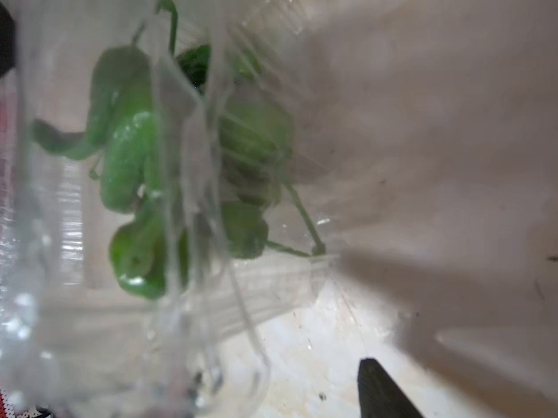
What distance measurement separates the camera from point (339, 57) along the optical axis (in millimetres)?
105

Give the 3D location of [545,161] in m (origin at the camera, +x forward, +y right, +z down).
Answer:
(0.077, 0.067, -0.011)

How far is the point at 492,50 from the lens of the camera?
3.17 inches

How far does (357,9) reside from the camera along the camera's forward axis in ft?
0.33

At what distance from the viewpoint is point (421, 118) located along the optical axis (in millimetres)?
93

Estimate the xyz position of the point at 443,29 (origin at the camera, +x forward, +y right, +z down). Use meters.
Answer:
(0.086, 0.046, -0.047)

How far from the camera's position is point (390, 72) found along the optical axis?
0.315 feet

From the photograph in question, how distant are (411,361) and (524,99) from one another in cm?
8.3

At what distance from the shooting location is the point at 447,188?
0.09 metres

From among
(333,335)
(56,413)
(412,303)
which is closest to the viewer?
(412,303)

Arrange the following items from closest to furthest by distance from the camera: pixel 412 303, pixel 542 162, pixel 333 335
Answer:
1. pixel 542 162
2. pixel 412 303
3. pixel 333 335

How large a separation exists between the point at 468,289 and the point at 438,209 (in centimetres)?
2.5

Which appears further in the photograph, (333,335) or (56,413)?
(56,413)

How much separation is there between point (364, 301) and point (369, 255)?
1.8 centimetres

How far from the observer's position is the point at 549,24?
74 millimetres

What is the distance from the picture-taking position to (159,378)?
14.8 cm

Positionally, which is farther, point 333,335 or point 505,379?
point 333,335

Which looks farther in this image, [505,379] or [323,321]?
[323,321]

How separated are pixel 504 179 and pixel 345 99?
53 mm

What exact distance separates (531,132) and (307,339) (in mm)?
106

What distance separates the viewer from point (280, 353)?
0.14 m

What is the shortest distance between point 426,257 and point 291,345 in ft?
0.25

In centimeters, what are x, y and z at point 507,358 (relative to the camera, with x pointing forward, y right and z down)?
(8.8, 6.7, 4.1)
